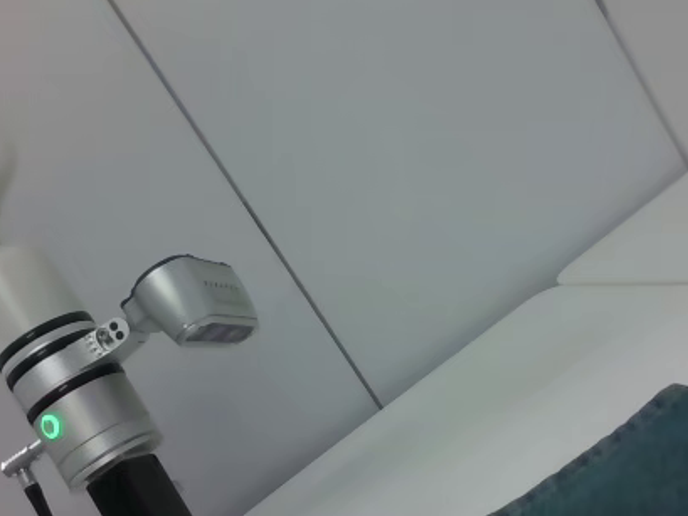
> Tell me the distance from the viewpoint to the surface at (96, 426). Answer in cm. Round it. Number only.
53
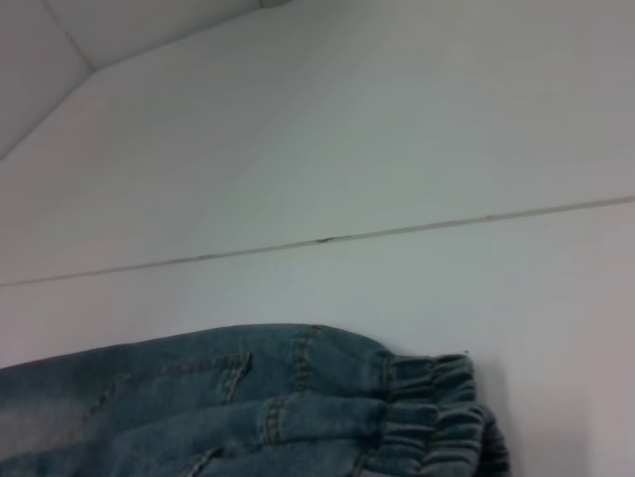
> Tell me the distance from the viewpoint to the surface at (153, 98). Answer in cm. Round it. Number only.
89
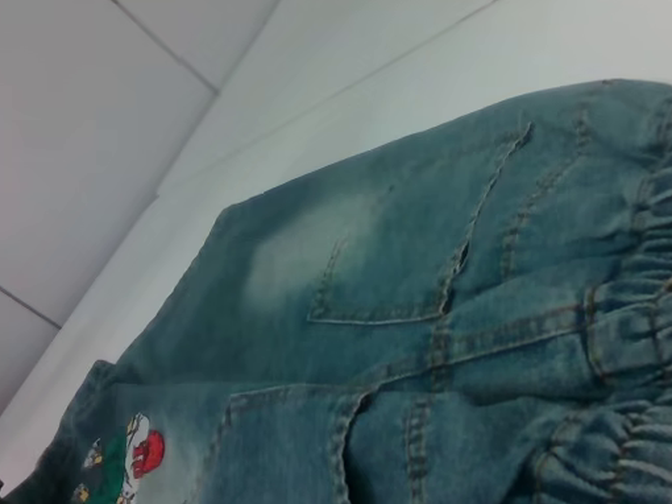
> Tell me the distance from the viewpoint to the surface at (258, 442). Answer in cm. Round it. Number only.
38
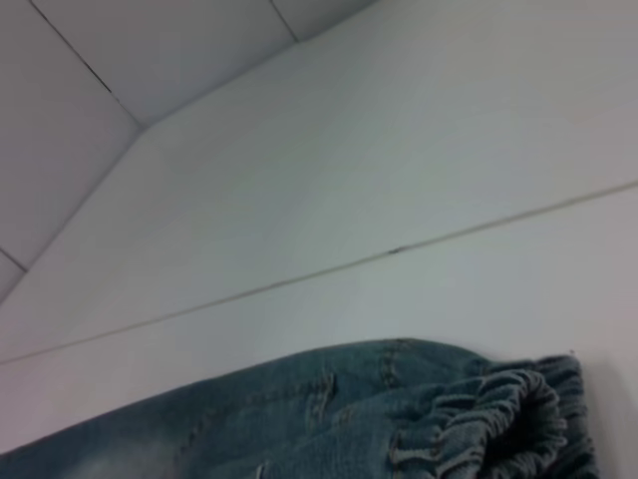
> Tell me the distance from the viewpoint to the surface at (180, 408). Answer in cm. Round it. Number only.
42
